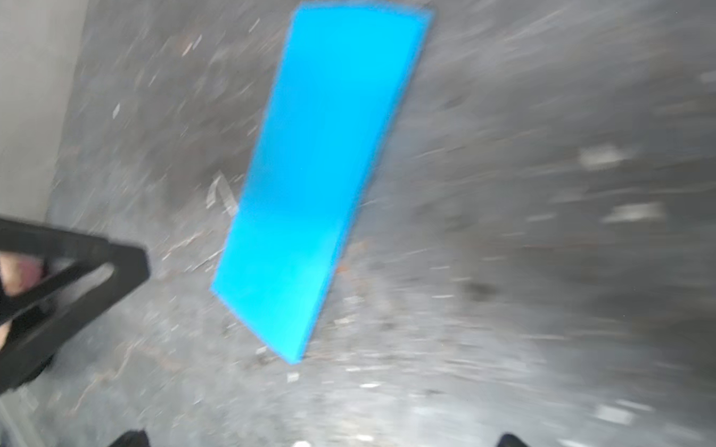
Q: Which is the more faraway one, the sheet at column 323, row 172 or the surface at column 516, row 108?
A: The sheet at column 323, row 172
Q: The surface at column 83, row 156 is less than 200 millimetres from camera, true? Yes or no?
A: No
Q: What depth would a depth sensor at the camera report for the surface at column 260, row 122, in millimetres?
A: 259 millimetres
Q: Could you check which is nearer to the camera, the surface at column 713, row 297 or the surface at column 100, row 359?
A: The surface at column 713, row 297
